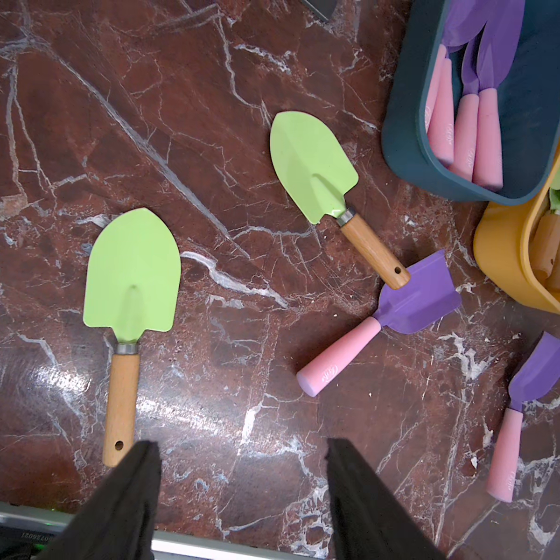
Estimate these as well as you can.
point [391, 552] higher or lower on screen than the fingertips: lower
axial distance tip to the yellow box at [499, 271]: 9.8 inches
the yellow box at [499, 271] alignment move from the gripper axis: 11.2 inches right, 2.4 inches down
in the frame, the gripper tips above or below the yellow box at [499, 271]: below
